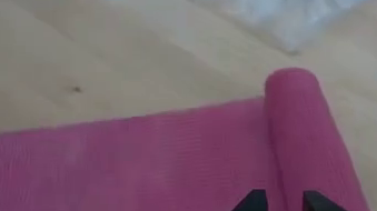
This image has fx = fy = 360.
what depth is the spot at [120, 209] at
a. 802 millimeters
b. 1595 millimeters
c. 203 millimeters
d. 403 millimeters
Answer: c.
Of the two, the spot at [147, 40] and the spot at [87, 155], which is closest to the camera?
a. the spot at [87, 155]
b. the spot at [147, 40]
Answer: a.
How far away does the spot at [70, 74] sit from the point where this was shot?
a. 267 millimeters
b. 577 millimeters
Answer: a.
